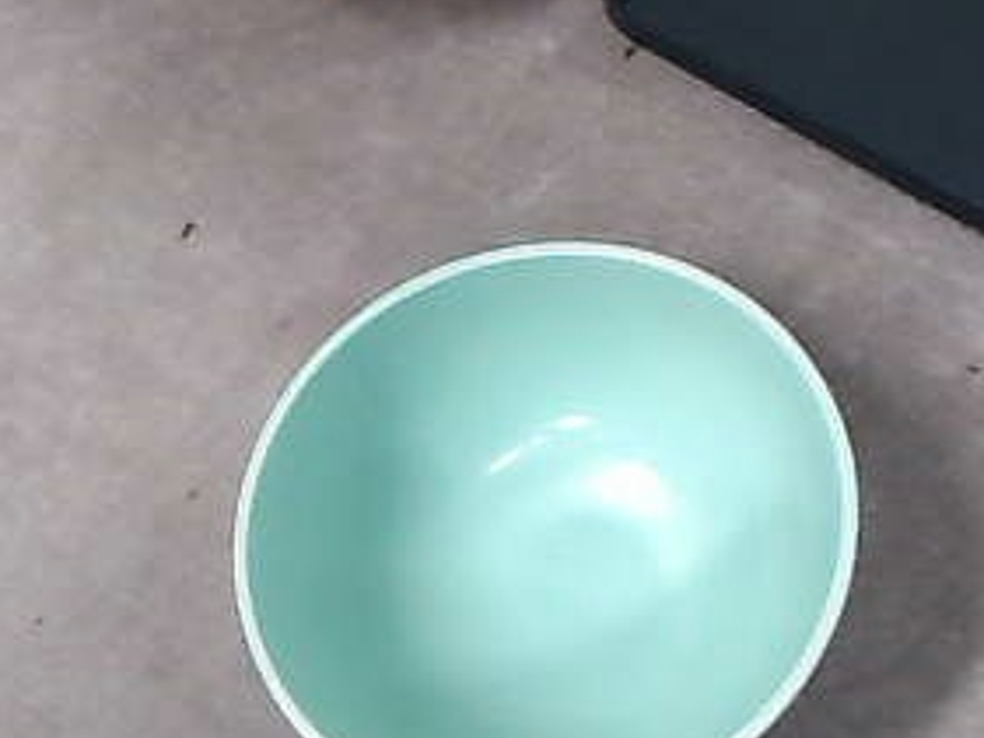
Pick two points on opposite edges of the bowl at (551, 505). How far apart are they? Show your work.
Real size ≈ 11.7 cm
Edge pixels: (236, 535), (856, 535)
Apparent size = 856 − 236 = 620 px
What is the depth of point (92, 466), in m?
0.406
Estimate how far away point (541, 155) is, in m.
0.395
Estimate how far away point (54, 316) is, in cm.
42.7
